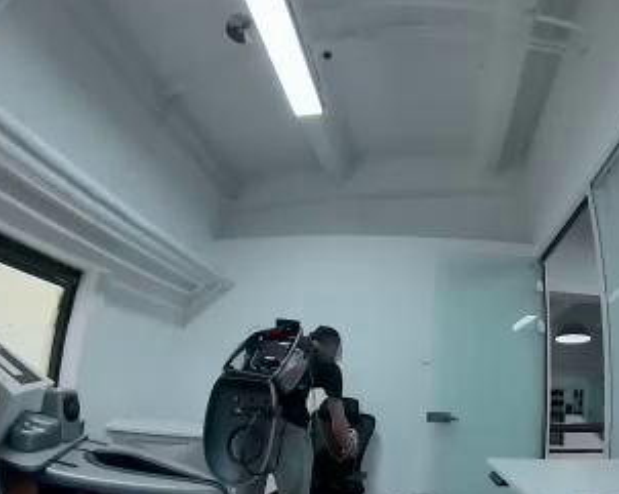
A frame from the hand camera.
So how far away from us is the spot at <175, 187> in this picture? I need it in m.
3.08
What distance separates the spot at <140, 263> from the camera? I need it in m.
2.75
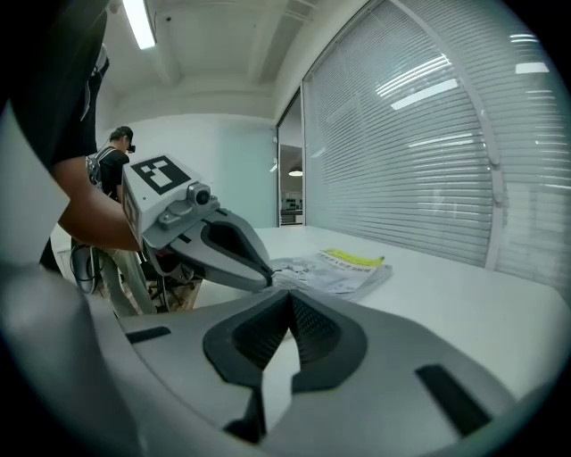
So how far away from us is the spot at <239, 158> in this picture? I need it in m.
1.66
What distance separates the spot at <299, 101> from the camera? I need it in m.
1.21
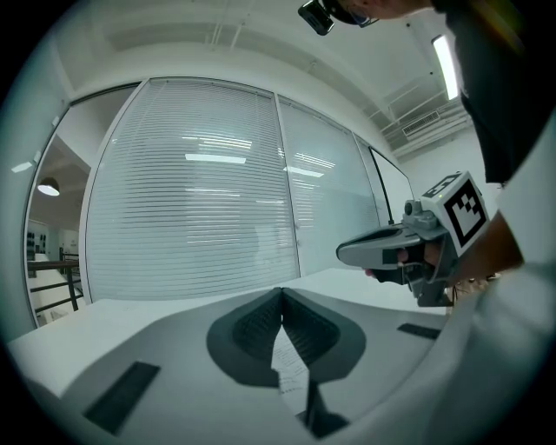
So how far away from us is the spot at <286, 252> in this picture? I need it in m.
0.68
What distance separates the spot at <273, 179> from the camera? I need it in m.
0.72
